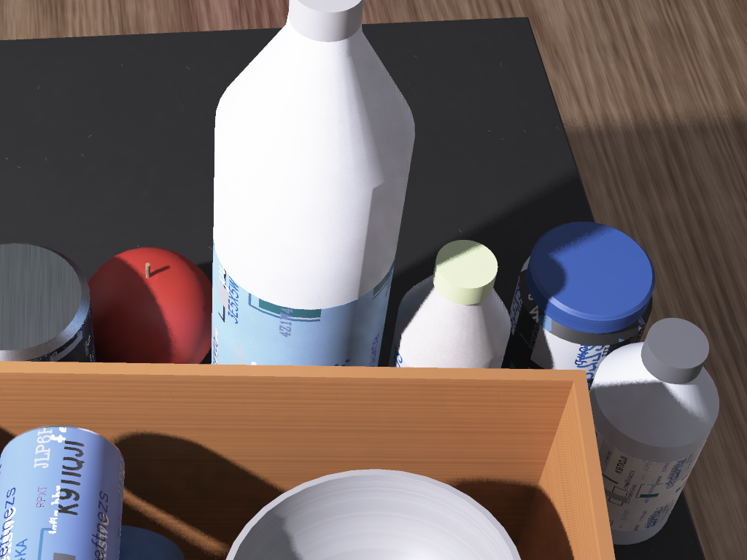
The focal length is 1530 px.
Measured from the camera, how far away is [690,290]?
178.5cm

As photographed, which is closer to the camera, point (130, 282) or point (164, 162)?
point (130, 282)

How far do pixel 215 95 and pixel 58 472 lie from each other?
0.43 meters

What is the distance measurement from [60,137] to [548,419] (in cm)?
41.4

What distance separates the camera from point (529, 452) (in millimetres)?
722

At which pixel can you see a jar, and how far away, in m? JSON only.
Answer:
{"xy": [579, 299], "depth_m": 0.781}

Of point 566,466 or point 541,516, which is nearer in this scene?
point 566,466

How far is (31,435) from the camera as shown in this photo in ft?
2.10

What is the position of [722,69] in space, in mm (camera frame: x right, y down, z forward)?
(463, -279, 2025)

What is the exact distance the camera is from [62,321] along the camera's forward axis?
2.438 ft

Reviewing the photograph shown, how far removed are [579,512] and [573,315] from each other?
14.4 cm

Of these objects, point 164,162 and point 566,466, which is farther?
point 164,162

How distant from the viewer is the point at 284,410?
0.68m

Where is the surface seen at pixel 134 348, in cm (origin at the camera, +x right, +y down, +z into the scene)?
(-12.7, 3.6, 80.9)

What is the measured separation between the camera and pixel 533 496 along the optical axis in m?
0.76

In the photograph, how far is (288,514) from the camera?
26.17 inches

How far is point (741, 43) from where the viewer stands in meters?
2.06

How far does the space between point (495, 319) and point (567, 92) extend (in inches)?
49.50
